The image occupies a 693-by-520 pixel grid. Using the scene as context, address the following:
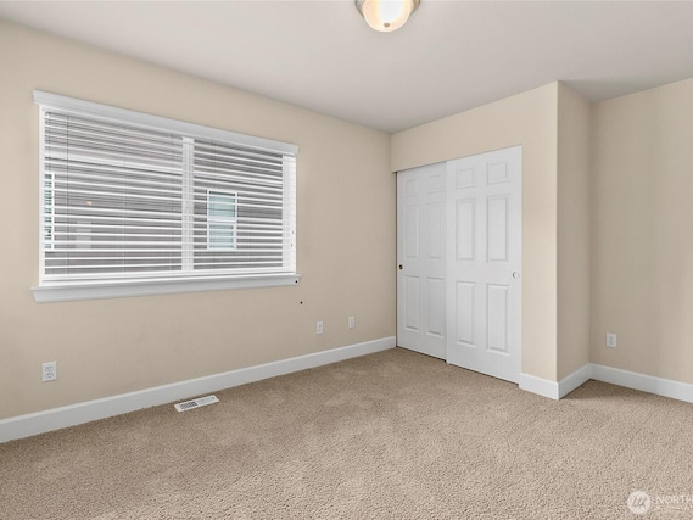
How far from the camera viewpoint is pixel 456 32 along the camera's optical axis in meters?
2.31

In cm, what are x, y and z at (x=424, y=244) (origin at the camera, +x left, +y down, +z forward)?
(-86, -17, 420)

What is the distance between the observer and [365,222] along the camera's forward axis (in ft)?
13.8

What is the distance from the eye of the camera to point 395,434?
2.43 m

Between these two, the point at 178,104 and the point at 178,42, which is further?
the point at 178,104

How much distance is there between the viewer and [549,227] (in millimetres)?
3033

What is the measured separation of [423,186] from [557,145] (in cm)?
147

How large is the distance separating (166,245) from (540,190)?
296 cm

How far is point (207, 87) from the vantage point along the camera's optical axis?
3055 mm

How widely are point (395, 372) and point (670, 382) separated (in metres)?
2.21

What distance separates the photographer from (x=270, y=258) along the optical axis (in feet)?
11.5

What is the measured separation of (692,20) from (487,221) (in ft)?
5.95

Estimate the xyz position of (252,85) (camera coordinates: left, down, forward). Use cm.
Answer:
(76, -142, 314)

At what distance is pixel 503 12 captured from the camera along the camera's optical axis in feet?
6.95

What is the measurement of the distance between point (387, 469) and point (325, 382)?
1374mm

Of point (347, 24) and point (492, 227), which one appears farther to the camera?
point (492, 227)

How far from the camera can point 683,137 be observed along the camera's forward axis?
9.63 feet

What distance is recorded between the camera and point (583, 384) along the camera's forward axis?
3.32 m

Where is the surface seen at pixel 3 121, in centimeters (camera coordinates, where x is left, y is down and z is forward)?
(202, -82, 228)

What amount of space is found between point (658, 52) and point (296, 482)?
11.3ft

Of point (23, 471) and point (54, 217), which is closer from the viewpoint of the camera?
point (23, 471)

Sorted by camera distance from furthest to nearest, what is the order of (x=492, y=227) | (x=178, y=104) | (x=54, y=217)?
(x=492, y=227) > (x=178, y=104) > (x=54, y=217)

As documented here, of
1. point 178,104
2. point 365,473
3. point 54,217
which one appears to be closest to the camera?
point 365,473
